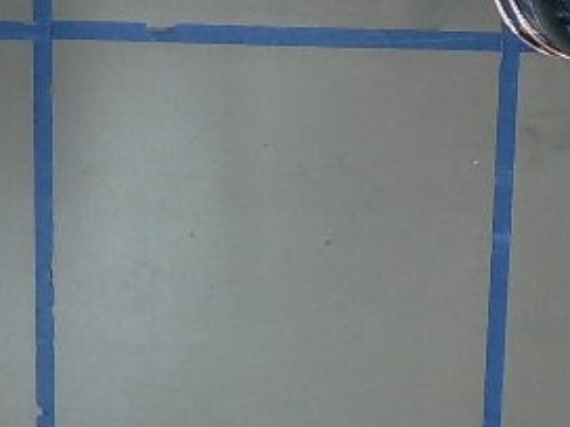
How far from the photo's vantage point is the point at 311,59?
1.661 ft

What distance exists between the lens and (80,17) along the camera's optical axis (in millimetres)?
520

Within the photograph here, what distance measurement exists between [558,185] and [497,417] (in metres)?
0.13

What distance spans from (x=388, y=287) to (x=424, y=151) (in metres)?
0.08

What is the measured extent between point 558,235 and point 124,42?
251mm

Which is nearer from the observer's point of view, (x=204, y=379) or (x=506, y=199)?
(x=506, y=199)

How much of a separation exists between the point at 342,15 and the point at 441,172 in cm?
9.8

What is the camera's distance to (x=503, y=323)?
51.9 centimetres

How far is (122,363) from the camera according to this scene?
0.56 meters

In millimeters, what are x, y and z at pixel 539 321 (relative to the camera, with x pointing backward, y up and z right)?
(-515, -59, 137)

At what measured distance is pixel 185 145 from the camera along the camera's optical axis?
0.53 metres

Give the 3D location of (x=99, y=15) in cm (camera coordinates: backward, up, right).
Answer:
(-51.9, 10.4, -9.6)

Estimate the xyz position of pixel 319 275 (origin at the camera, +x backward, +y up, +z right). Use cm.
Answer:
(-52.9, -3.3, 1.9)

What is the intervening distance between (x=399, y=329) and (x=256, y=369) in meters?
0.08

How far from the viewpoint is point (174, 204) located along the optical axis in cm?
53.3

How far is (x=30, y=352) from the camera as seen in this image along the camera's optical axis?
56.2 centimetres

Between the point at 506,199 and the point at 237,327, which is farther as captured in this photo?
the point at 237,327

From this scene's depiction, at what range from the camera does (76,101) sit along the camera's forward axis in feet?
1.74

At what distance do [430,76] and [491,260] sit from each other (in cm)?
10.4

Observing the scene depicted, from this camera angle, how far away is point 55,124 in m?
0.53

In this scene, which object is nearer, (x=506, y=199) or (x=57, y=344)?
(x=506, y=199)
